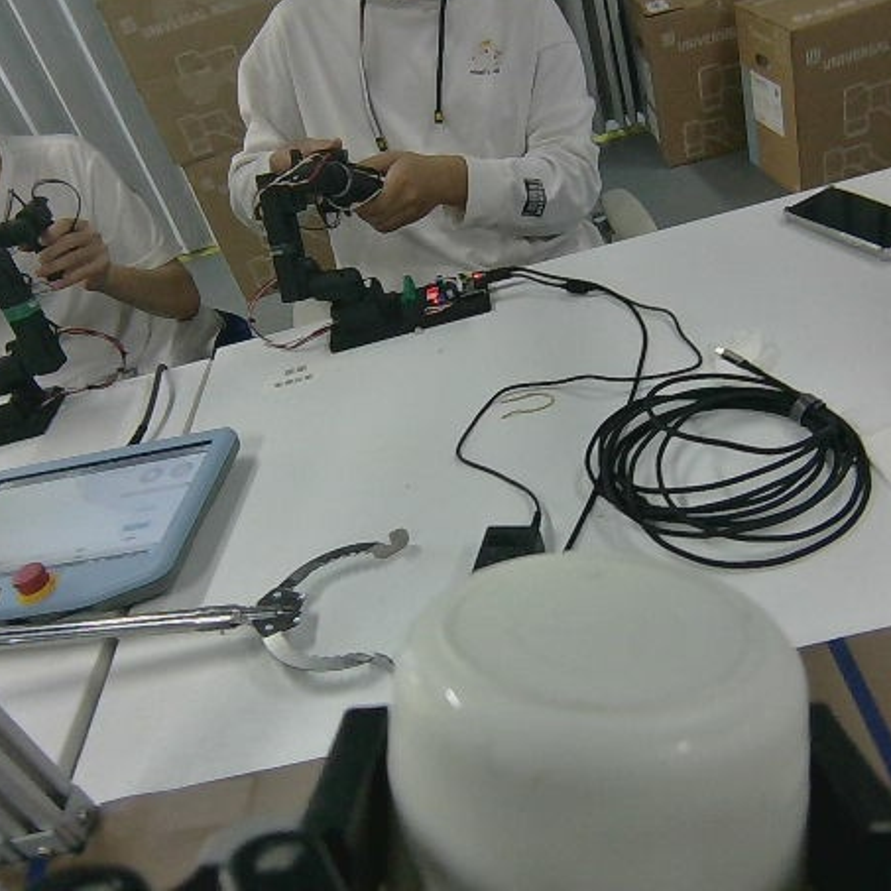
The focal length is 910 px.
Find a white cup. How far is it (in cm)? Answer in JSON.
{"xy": [596, 705], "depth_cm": 11.2}
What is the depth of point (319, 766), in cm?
53.8
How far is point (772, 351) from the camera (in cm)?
87.1
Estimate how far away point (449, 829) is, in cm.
11.6
